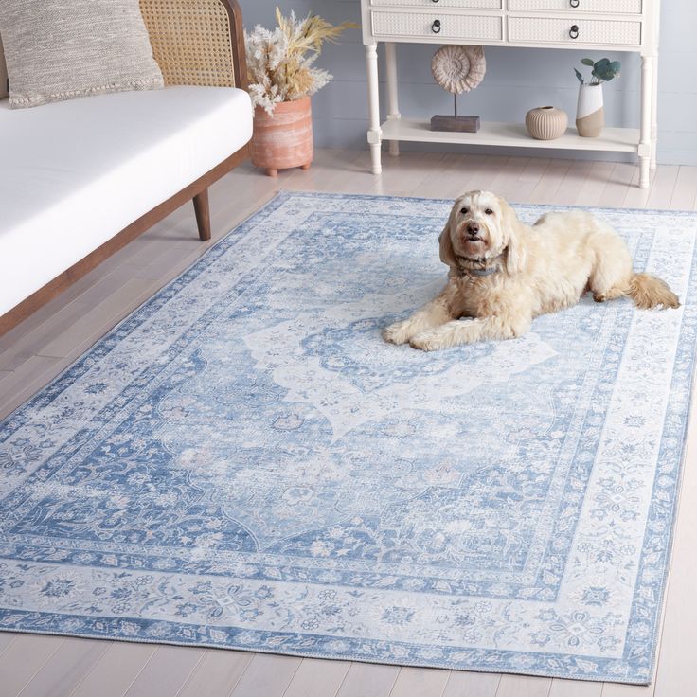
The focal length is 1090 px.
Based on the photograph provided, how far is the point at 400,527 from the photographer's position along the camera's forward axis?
7.34 ft

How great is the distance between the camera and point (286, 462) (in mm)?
2492

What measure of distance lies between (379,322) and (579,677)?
1.48 metres

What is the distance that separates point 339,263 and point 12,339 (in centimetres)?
105

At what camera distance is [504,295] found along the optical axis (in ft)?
9.70

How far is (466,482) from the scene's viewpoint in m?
2.37

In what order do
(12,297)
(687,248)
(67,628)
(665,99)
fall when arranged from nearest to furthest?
(67,628)
(12,297)
(687,248)
(665,99)

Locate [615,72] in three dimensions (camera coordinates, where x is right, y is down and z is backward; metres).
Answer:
(1.00, -1.04, -4.08)

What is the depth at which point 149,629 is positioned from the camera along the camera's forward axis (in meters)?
2.02

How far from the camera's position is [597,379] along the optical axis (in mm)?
2768

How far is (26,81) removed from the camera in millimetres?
3596

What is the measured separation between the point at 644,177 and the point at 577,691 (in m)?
2.64

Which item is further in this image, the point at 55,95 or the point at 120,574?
the point at 55,95

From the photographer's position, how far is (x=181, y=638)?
1.99 meters

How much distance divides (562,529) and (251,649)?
68cm

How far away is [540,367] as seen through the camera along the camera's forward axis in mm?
2828

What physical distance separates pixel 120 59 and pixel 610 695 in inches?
106

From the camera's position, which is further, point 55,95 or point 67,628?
point 55,95

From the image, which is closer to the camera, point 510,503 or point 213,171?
point 510,503

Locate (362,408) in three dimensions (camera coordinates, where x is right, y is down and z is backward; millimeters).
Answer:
(34, 149, -2691)

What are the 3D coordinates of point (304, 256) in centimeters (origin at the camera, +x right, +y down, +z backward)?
(-15, -31, -362)

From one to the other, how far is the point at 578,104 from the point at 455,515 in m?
2.36

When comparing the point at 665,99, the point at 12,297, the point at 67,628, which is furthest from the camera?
the point at 665,99
